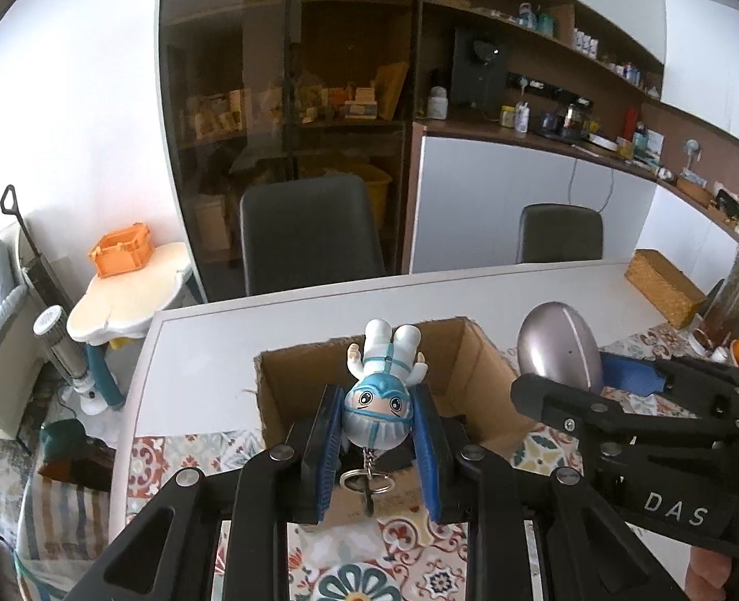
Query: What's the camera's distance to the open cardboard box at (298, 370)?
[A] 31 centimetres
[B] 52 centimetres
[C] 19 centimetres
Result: [A] 31 centimetres
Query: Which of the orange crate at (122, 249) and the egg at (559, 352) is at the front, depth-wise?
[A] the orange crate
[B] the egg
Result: [B] the egg
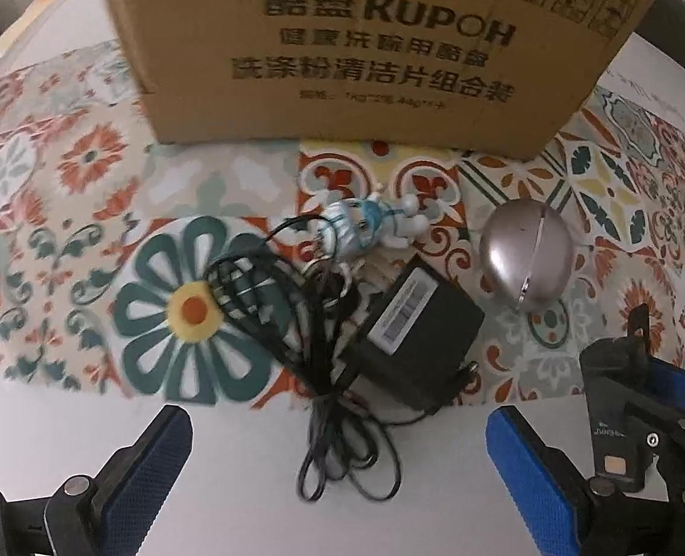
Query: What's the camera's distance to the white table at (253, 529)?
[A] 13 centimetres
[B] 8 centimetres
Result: [A] 13 centimetres
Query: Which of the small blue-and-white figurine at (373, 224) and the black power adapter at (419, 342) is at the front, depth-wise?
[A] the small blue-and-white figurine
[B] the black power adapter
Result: [B] the black power adapter
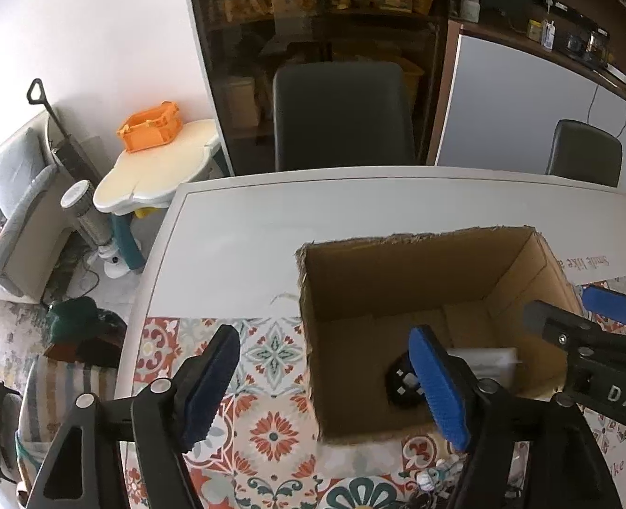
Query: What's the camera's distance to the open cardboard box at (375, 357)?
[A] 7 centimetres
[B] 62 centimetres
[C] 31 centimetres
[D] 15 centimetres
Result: [C] 31 centimetres
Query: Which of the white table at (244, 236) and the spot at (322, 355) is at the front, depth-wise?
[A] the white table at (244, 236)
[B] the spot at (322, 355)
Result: [B] the spot at (322, 355)
